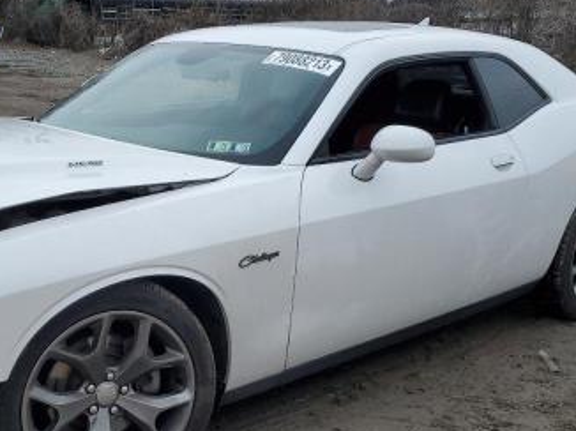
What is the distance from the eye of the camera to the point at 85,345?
2746mm

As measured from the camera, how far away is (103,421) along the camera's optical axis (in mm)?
2824

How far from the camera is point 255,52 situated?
12.8 ft

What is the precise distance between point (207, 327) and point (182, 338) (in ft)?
0.62

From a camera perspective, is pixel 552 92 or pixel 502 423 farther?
pixel 552 92

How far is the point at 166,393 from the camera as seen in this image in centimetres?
299

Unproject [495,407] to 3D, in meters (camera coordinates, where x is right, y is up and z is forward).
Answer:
(0.90, -0.84, 3.93)

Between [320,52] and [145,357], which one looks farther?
[320,52]

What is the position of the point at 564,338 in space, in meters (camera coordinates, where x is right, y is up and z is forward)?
(1.45, -0.65, 4.81)

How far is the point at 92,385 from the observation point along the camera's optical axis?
277 cm

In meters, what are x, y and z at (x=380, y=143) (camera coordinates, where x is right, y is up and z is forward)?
(0.33, 0.25, 3.21)

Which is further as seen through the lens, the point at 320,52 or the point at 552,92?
the point at 552,92

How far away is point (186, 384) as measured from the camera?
297cm

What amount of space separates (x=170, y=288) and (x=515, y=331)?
2.55m

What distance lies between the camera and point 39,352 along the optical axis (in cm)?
258

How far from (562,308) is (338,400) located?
164 cm

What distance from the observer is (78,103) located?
4.12 metres

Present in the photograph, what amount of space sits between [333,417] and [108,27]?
2779 centimetres

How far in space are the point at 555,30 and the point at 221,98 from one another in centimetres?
1301

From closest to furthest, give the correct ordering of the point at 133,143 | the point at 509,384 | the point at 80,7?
the point at 133,143 < the point at 509,384 < the point at 80,7

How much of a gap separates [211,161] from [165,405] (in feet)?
2.93

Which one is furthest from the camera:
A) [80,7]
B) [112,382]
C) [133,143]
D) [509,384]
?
[80,7]

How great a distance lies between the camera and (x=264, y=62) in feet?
12.5
